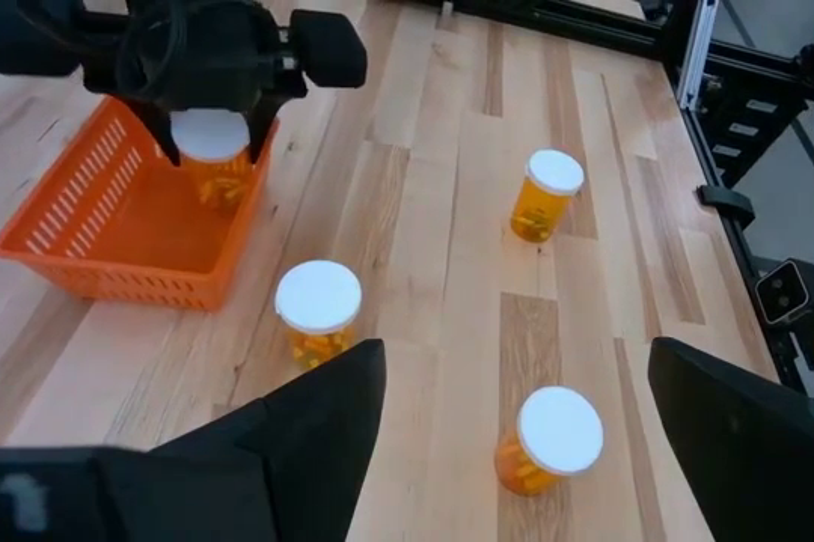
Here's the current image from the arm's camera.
Is the gripper's right side, from the camera's view, the side facing the round white cap at column 211, row 133?
=> No
Numbering them 1 and 2 from the right in this photo, which gets number 1, the round white cap at column 211, row 133 or the pill bottle at column 553, row 181?
=> The pill bottle
If the photo were rotated 360 degrees, which side would the pill bottle at column 553, row 181 end up on, right or left?
=> Right
